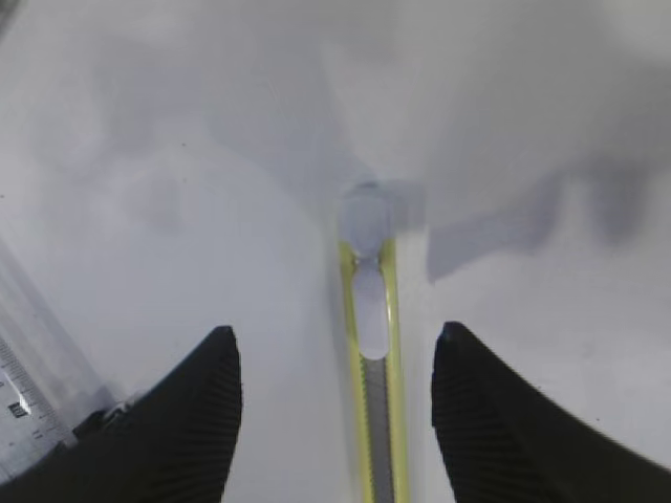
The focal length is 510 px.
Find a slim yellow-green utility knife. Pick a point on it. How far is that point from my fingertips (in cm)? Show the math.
Where the fingertips would meet: at (332, 339), depth ≈ 12.1 cm
Slim yellow-green utility knife: at (367, 225), depth ≈ 13.5 cm
Forward = object depth − fingertip depth = 13.5 − 12.1 = 1.4 cm
Right of the fingertips ≈ 0.9 cm
Down from the fingertips ≈ -2.7 cm
Straight-line distance = √(forward² + right² + down²) = √(1.4² + 0.9² + (-2.7)²) = 3.2 cm
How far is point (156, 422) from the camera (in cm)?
7.8
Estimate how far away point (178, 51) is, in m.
0.134
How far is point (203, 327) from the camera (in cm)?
16.1
